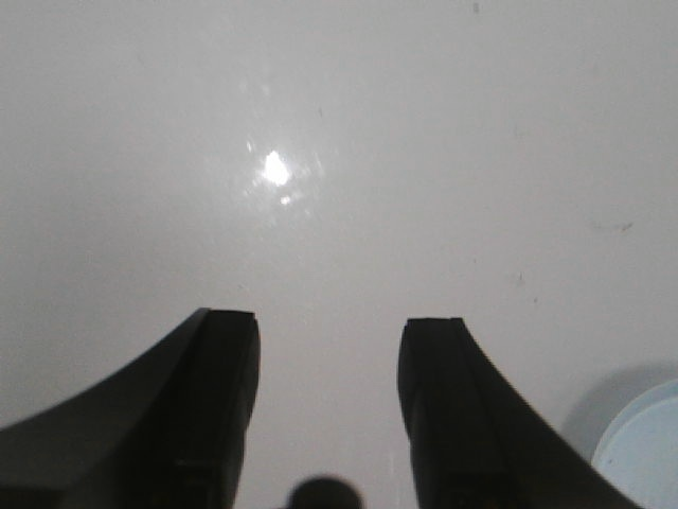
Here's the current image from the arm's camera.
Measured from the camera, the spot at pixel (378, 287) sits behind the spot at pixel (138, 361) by 0.312 metres.
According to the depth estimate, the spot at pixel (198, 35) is 0.470 metres from the camera.
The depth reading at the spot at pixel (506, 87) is 0.440 metres.
